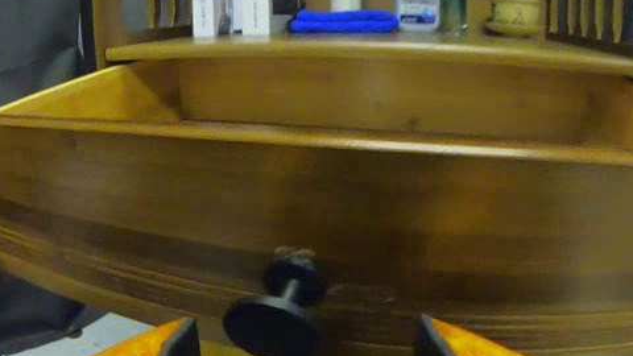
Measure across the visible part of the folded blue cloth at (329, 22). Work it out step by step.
Real size ≈ 13.8 cm
Endpoints: (290, 22), (398, 22)
Apparent size = 398 - 290 = 108 px
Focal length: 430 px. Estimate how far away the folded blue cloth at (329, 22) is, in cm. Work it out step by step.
Depth = focal length · real size / apparent size = 430 · 13.8 / 108 = 54.9 cm
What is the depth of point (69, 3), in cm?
83.9
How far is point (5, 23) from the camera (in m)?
0.743
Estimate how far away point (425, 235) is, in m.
0.164
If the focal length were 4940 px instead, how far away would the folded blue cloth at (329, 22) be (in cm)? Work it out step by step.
Depth = focal length · real size / apparent size = 4940 · 13.8 / 108 = 631.2 cm
